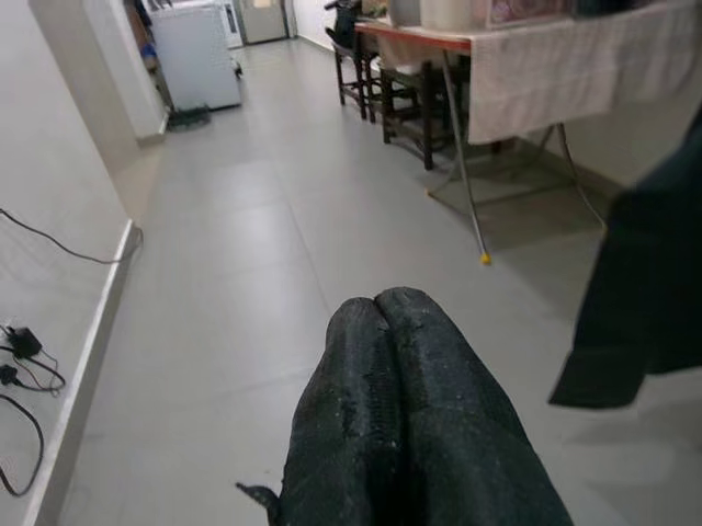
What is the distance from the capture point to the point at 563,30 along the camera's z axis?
3.085 feet

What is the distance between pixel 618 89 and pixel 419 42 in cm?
48.0

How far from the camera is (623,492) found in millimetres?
795

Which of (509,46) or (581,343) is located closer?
(581,343)

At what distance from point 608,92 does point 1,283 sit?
1370mm

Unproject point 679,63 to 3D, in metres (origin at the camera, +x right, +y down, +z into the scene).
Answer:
(0.776, -0.477, 1.072)

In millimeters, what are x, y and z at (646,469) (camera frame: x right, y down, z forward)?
(533, 381, 818)

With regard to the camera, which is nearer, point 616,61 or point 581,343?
point 581,343

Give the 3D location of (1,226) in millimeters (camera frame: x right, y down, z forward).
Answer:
(-719, -73, 907)

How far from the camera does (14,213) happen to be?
0.964m

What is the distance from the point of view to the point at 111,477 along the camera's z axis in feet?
3.032

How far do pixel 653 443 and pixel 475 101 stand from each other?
2.506ft

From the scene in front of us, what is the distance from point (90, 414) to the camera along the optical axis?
1053mm

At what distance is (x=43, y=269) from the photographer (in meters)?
1.023

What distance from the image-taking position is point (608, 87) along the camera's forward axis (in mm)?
1038

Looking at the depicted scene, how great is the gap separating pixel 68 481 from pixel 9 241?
51.3 cm

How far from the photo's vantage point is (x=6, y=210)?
93.8cm

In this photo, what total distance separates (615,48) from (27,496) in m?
1.495

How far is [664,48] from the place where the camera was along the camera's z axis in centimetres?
103.6

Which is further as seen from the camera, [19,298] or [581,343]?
[19,298]

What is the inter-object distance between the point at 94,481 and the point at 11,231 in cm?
55.0
